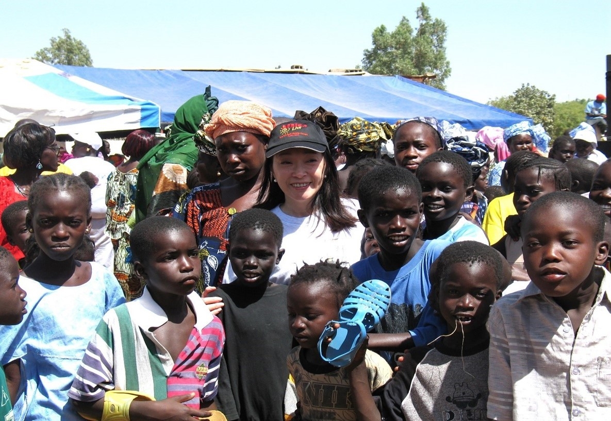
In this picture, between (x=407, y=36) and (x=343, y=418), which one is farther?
(x=407, y=36)

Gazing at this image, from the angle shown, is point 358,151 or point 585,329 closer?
point 585,329

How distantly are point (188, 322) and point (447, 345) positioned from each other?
1.03m

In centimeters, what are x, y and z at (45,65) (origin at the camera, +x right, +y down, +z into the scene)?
(-426, -238, 1064)

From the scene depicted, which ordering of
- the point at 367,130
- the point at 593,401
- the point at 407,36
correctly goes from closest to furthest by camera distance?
1. the point at 593,401
2. the point at 367,130
3. the point at 407,36

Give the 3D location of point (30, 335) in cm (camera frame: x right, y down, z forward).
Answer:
(-118, 54, 279)

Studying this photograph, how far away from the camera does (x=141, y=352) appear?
2.47 metres

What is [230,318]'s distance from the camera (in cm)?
276

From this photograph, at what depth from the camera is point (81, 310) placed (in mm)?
2891

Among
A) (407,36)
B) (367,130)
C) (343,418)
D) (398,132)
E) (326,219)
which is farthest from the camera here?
(407,36)

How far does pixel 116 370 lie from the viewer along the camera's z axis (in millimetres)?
2449

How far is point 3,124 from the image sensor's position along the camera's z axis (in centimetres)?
868

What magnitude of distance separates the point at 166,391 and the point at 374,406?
800mm

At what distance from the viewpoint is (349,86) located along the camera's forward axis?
60.5ft

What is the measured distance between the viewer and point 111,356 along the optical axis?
96.7 inches

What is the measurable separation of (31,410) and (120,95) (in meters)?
7.69

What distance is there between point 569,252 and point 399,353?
865mm

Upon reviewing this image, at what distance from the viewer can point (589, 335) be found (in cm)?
202

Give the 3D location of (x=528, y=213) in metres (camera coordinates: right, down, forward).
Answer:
(0.72, 0.01, 2.11)

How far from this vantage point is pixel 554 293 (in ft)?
6.49

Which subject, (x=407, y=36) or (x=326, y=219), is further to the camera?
(x=407, y=36)

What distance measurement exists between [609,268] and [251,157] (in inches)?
71.3

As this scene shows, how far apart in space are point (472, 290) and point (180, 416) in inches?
45.4
